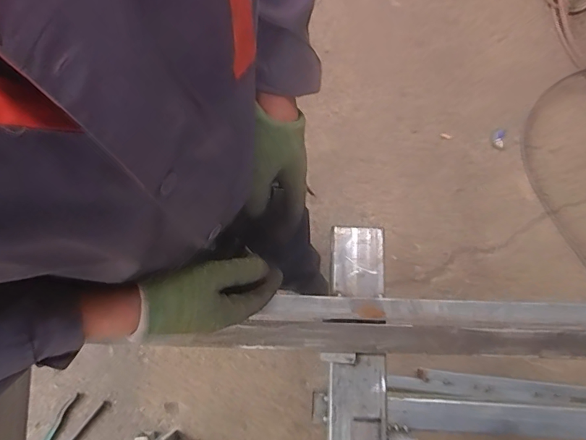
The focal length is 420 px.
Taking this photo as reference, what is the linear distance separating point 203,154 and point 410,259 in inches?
49.61

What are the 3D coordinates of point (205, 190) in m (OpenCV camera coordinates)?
(-0.072, -0.024, 0.342)

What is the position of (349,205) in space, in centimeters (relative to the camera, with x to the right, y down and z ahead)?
(20.2, -5.3, 149.8)

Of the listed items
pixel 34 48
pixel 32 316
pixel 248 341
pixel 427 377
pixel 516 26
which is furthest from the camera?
pixel 516 26

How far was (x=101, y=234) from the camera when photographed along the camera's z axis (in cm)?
29.1

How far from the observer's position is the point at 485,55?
1.678 m

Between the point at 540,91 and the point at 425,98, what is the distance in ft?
1.584

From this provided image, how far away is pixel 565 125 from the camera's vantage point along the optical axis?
1.583 metres

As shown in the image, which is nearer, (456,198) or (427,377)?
(427,377)

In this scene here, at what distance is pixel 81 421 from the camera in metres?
1.378

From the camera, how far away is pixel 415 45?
1.690 m

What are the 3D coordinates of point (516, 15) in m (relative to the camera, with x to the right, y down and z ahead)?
(0.917, -0.837, 1.705)

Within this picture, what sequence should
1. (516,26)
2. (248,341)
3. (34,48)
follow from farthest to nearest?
(516,26)
(248,341)
(34,48)

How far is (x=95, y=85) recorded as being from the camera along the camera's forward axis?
0.200 m

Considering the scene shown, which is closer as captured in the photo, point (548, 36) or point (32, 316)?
point (32, 316)

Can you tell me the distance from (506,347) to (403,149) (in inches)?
41.90

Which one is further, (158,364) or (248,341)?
(158,364)

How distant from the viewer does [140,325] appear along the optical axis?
404 millimetres

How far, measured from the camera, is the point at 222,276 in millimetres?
432

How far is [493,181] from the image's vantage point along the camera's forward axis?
1.523 m

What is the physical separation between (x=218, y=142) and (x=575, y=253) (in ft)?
5.219

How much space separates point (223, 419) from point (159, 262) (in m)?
1.126

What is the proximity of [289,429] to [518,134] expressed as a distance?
133.9 cm
